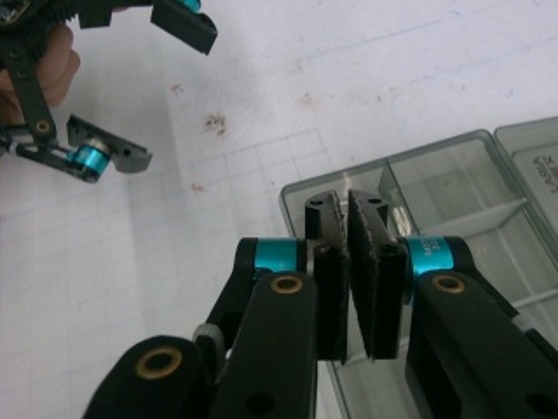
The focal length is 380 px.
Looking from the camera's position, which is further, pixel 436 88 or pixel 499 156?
pixel 436 88

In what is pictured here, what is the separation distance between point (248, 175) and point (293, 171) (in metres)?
0.033

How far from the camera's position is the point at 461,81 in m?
0.283

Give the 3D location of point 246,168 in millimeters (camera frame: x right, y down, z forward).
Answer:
(-23, -30, 276)

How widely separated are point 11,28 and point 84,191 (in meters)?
0.122

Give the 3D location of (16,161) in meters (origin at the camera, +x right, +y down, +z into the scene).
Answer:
(-0.202, -0.037, 0.305)

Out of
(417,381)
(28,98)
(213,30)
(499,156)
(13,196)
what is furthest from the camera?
(13,196)

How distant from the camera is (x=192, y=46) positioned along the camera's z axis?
9.89 inches

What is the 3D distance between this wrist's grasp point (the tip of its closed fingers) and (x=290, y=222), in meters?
0.101

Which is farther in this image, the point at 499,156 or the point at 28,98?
the point at 499,156

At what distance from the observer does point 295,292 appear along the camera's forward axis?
6.7 centimetres

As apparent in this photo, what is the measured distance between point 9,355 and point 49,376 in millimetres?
31

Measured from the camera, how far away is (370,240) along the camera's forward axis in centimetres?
8.0

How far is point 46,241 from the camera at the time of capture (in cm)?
27.2

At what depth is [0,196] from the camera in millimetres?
293

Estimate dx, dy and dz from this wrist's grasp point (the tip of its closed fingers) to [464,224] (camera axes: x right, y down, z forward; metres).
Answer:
(0.086, 0.002, 0.091)

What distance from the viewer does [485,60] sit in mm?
289

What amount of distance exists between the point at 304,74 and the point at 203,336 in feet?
0.899

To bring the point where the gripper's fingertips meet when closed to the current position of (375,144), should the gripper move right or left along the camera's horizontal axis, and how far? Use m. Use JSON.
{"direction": "right", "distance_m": 0.054}

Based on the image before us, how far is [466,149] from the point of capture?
226 millimetres

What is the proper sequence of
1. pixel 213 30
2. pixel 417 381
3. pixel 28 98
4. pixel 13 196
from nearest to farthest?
1. pixel 417 381
2. pixel 28 98
3. pixel 213 30
4. pixel 13 196

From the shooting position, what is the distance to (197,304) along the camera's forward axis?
0.784 feet

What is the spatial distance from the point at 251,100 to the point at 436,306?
0.868ft

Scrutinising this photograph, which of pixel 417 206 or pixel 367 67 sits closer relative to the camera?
pixel 417 206

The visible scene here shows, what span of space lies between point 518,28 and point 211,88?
0.842ft

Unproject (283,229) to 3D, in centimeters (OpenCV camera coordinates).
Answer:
(0.3, 1.3, 25.2)

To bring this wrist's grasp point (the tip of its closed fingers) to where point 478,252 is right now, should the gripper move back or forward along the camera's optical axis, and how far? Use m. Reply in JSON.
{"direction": "forward", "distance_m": 0.117}
